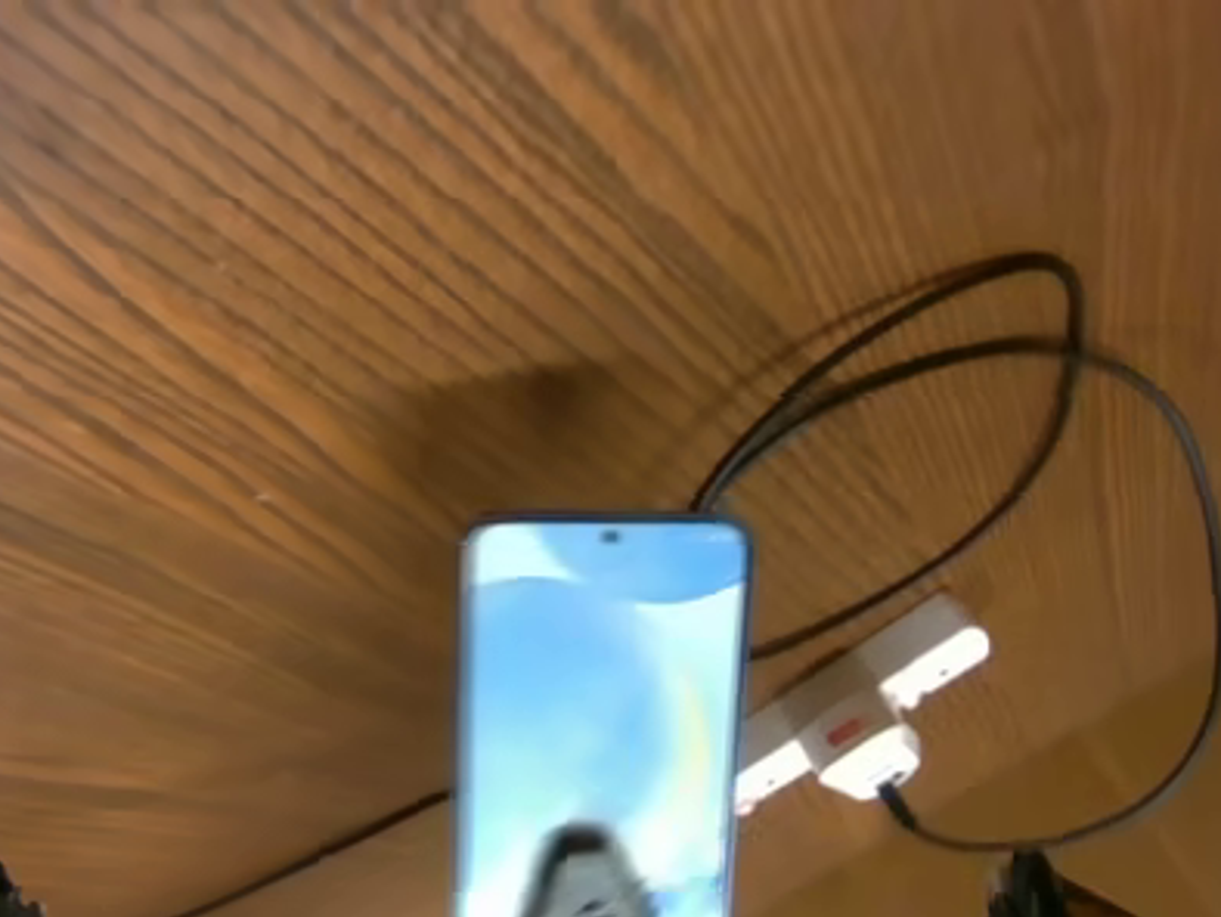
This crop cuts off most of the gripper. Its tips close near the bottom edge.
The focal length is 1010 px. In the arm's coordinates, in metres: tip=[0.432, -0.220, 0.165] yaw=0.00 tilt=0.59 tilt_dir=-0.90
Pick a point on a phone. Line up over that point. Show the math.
Phone: pixel (602, 599)
Spot straight below the gripper: (175, 80)
Gap right in the image ≈ 0.065 m
Gap up in the image ≈ -0.111 m
Image right, in the arm's axes = (cos(yaw), sin(yaw)) = (cos(0.00), sin(0.00)) = (1.000, 0.000)
Image up, in the arm's axes = (-sin(yaw), cos(yaw)) = (0.000, 1.000)
Move = gap right × image right + gap up × image up = 0.065 × (1.000, 0.000) + (-0.111) × (0.000, 1.000) = (0.065, -0.111) m
New position = tip + move = (0.432, -0.220) + (0.065, -0.111) = (0.497, -0.331) m
Distance to move = √(0.065² + (-0.111)²) = 0.129 m
Already lined up (within 0.02 m)? 0.129 ≥ 0.02, so no
